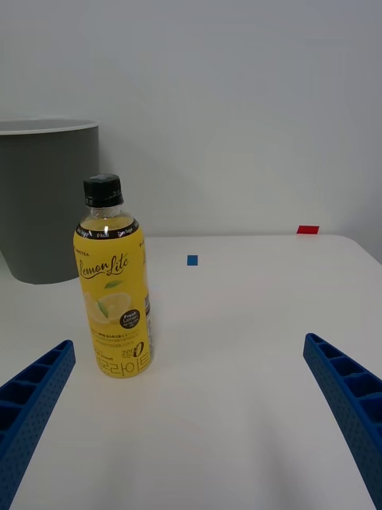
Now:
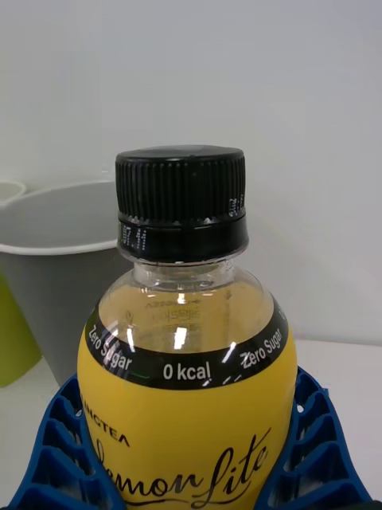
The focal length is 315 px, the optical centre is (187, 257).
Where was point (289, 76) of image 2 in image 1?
[153, 46]
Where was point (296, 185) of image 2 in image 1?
[166, 120]
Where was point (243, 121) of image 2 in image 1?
[128, 75]
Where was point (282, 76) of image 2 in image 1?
[149, 46]
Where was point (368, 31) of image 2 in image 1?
[195, 23]
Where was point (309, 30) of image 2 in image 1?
[162, 18]
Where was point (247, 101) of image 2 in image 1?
[129, 61]
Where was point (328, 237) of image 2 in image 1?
[191, 157]
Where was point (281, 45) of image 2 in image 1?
[146, 25]
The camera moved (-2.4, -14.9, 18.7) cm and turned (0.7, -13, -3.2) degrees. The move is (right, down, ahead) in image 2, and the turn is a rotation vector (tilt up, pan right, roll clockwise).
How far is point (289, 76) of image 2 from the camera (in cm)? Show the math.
In image 1: (153, 46)
Lens distortion: small
Corrected for the turn = (153, 46) rotated by (-0.7, 13, 3.2) degrees = (236, 51)
Shift in x = 236 - 289 = -53 px
Pixels from centre = 236 - 187 = 49 px
Depth = (focal length × move right - pixels from centre × move ahead) / shift = (315 × (-2.4) - 49 × 18.7) / (-53) = (-756 - 916.3) / (-53) = -1672.3 / (-53) = 31.6 cm
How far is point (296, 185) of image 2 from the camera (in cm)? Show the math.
In image 1: (166, 120)
Lens distortion: small
Corrected for the turn = (166, 120) rotated by (-0.7, 13, 3.2) degrees = (246, 124)
Shift in y = 124 - 185 = -61 px
Pixels from centre = 124 - 257 = -133 px
Depth = (focal length × move down - pixels from centre × move ahead) / shift = (315 × (-14.9) - (-133) × 18.7) / (-61) = (-4693.5 - (-2487.1)) / (-61) = -2206.4 / (-61) = 36.2 cm
